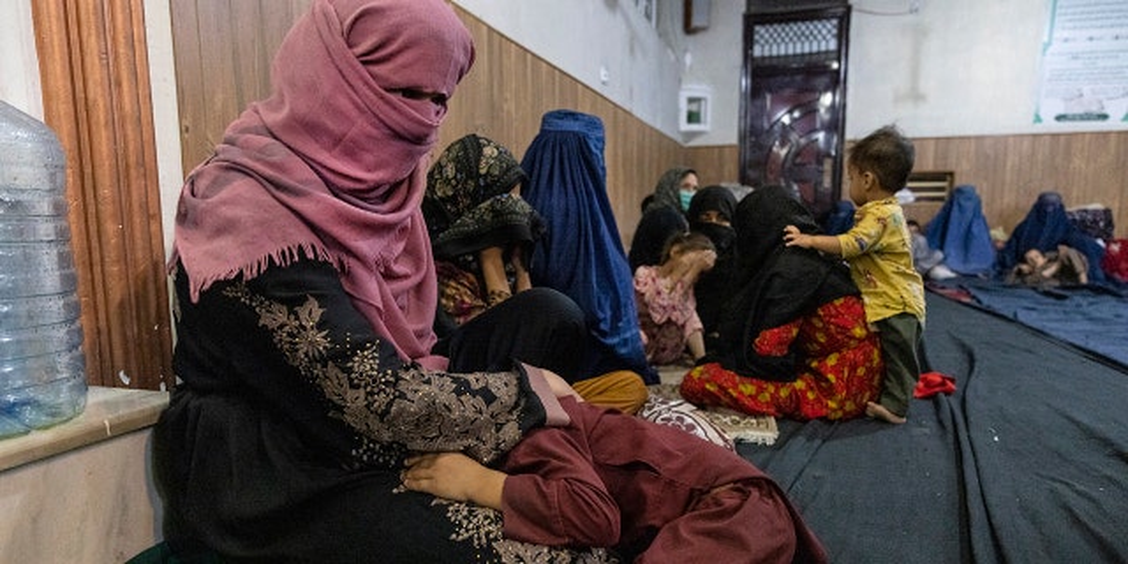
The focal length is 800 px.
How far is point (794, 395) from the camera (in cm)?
260.8
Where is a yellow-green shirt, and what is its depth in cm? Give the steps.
Pixel: (883, 261)
Endpoints: (869, 203), (896, 314)
Size in the image = √((896 − 869)² + (314 − 203)²) = 114 px
Physical size ≈ 36.0 cm
Distance = focal length × physical size ÷ size in the image = 800 × 36.0 ÷ 114 = 252.6 cm
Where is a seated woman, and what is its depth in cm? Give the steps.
Pixel: (494, 258)
Endpoints: (437, 159), (593, 402)
Size in the image = √((593 − 437)² + (402 − 159)²) = 289 px
Physical size ≈ 79.5 cm
Distance = focal length × physical size ÷ size in the image = 800 × 79.5 ÷ 289 = 220.1 cm
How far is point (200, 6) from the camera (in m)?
1.715
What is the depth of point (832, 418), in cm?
257.4
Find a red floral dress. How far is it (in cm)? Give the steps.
Pixel: (818, 374)
Endpoints: (686, 399), (880, 348)
Size in the image = √((880 − 686)² + (399 − 348)²) = 201 px
Physical size ≈ 64.4 cm
Distance = focal length × physical size ÷ size in the image = 800 × 64.4 ÷ 201 = 256.3 cm
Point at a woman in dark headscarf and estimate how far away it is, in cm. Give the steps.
Pixel: (582, 240)
Endpoints: (550, 113), (617, 367)
Size in the image = √((617 − 550)² + (367 − 113)²) = 263 px
Physical size ≈ 85.6 cm
Distance = focal length × physical size ÷ size in the image = 800 × 85.6 ÷ 263 = 260.4 cm
